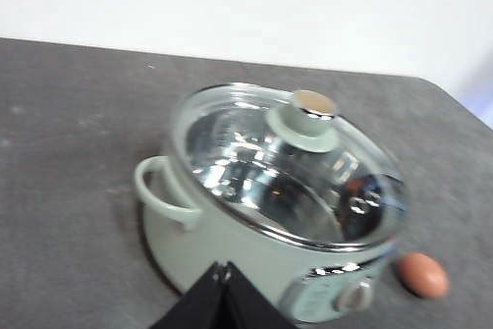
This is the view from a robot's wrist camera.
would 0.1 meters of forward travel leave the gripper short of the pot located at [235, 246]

Yes.

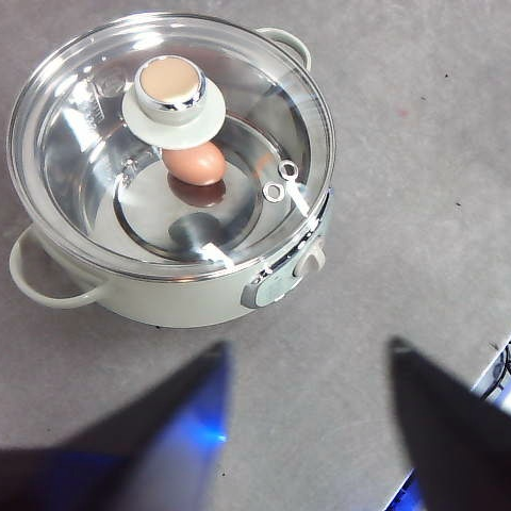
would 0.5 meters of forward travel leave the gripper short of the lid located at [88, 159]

No.

